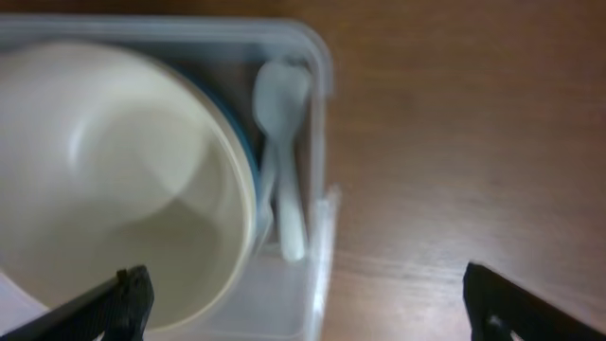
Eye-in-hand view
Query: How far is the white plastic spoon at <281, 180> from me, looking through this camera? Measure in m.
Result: 0.253 m
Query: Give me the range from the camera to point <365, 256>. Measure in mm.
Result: 268 mm
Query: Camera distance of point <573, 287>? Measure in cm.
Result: 25.7 cm
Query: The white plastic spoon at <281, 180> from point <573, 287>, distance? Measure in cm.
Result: 26.2 cm
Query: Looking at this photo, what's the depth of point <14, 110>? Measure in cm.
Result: 17.5 cm
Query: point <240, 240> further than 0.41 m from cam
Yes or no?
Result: No
